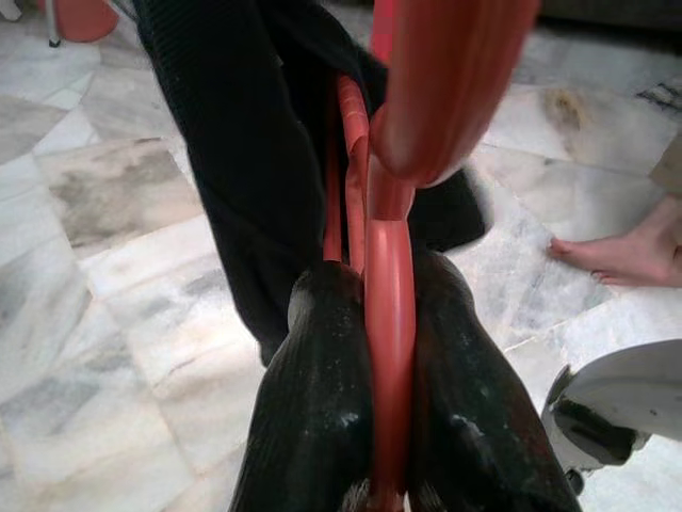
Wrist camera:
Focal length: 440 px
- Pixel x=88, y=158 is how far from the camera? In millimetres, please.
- It's roughly 1098 mm from the lens.
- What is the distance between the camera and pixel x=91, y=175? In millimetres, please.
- I'd estimate 1073 mm.
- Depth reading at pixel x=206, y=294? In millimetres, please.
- The depth is 924 mm.
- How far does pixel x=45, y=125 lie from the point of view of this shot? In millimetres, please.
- It's about 1157 mm away.
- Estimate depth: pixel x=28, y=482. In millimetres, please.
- The camera is 769 mm from pixel x=28, y=482.
